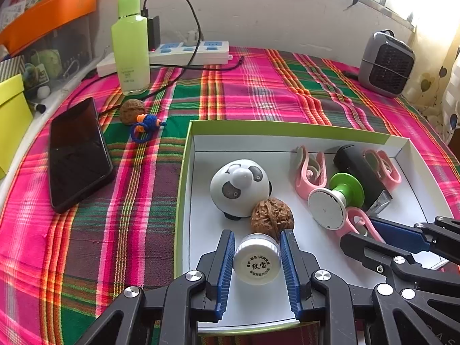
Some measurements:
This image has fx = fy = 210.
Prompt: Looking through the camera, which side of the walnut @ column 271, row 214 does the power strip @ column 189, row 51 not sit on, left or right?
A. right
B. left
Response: A. right

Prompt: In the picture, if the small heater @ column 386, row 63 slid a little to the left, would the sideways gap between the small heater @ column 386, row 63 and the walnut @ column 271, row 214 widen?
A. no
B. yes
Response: A. no

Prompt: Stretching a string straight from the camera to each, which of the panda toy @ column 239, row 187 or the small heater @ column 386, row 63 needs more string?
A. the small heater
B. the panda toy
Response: A. the small heater

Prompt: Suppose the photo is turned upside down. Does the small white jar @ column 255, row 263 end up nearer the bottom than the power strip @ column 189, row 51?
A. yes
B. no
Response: B. no

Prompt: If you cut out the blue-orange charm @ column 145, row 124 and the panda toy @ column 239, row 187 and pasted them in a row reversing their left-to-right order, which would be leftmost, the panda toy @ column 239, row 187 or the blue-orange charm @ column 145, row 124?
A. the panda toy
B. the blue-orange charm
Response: A. the panda toy

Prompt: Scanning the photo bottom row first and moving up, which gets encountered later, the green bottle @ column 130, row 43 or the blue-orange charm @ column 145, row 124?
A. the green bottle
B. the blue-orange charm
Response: A. the green bottle

